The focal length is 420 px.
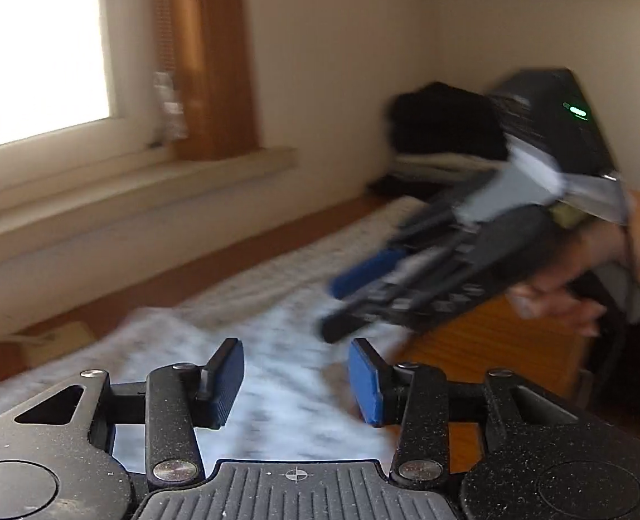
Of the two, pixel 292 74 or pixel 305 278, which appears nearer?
pixel 305 278

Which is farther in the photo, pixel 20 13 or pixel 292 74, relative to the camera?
pixel 292 74

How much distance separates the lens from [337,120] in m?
0.648

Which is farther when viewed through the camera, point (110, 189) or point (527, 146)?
point (110, 189)

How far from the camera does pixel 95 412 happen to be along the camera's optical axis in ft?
0.240

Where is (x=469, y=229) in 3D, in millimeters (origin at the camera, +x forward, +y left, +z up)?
(223, -83, 16)

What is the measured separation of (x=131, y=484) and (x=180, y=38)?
525mm

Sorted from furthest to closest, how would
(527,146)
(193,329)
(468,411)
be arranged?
(193,329) → (527,146) → (468,411)

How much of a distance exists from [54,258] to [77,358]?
139mm

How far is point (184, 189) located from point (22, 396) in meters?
0.274

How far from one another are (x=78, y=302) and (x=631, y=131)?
3.194ft

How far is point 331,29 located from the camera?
59.7 centimetres

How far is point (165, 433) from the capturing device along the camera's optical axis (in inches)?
2.76

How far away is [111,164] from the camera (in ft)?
1.593

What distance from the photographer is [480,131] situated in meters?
0.645

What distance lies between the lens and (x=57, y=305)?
0.376m

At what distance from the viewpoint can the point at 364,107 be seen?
69.4 cm

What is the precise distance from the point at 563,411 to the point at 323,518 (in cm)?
5.6

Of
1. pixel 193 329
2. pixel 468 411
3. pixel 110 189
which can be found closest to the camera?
pixel 468 411

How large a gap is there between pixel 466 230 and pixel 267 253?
0.313 metres

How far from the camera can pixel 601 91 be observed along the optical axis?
2.166 feet

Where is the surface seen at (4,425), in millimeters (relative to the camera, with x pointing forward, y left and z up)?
(60, 61, -33)

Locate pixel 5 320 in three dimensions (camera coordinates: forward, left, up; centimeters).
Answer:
(33.3, 31.5, -6.5)
